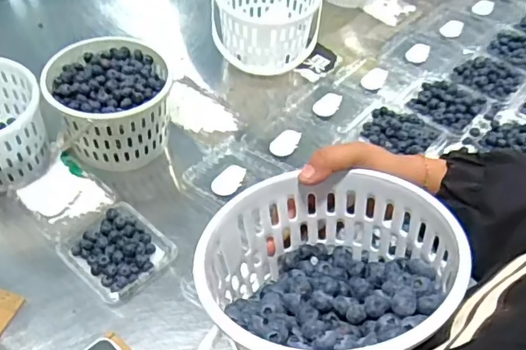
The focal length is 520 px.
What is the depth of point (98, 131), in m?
0.722
